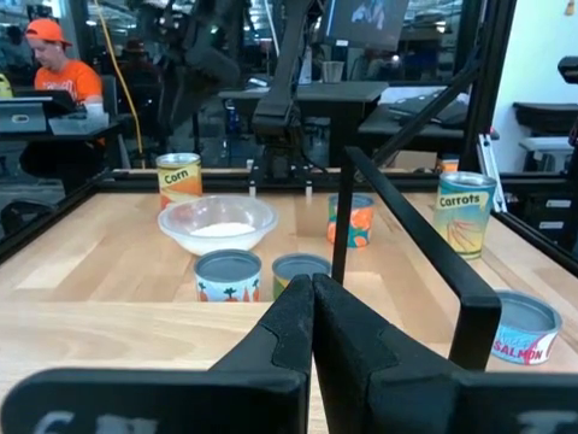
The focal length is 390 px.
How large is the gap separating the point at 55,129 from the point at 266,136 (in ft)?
5.219

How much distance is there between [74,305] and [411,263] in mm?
372

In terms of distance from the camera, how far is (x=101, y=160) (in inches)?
78.88

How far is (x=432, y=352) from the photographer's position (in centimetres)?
6.5

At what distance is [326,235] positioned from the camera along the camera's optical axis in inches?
22.13

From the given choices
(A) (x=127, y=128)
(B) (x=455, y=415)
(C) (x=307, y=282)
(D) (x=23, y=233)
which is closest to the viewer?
(B) (x=455, y=415)

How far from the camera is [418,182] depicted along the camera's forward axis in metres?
0.774

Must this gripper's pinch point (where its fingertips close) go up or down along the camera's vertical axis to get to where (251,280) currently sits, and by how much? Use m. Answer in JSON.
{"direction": "down", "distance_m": 0.038}

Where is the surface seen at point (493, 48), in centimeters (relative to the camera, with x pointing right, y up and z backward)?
(34.2, 28.2, -66.7)

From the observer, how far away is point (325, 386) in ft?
0.282

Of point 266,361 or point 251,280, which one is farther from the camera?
point 251,280

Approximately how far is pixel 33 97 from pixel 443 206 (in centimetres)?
201.9

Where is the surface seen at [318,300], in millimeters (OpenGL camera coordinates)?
(7, -19, -89)

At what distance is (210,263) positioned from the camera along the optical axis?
14.98 inches

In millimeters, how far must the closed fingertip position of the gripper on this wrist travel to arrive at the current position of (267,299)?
317

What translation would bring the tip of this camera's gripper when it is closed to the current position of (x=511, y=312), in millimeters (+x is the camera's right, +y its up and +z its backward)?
(197, -67, -250)

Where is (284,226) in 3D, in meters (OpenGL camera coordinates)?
(-0.007, -0.014, -0.603)

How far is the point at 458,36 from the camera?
11.003 feet

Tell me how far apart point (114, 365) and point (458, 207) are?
1.354ft

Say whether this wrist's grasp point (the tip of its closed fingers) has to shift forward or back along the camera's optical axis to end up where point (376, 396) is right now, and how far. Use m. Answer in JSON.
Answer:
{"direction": "back", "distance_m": 0.053}

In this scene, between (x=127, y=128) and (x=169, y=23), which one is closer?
(x=169, y=23)

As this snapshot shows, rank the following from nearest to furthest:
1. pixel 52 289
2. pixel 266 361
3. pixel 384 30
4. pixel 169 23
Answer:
pixel 266 361 < pixel 52 289 < pixel 169 23 < pixel 384 30

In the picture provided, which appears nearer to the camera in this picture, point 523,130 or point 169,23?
point 169,23

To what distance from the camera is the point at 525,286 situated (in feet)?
1.483

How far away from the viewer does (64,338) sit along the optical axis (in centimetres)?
28.4

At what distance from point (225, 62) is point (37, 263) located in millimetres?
348

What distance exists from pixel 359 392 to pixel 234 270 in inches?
12.29
